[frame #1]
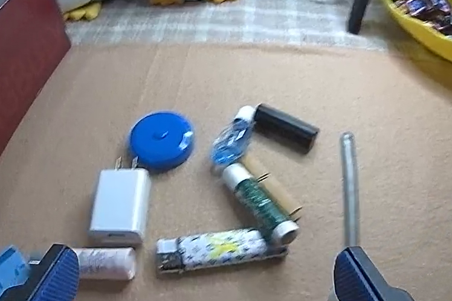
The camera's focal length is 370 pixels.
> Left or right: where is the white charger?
left
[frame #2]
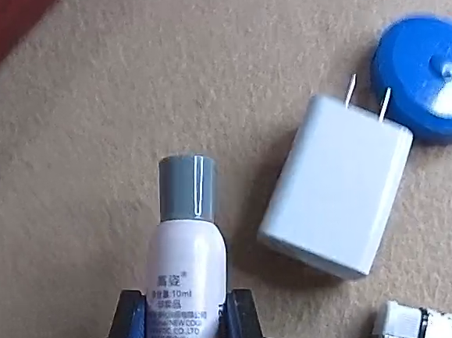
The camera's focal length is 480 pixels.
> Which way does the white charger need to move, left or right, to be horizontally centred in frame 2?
left
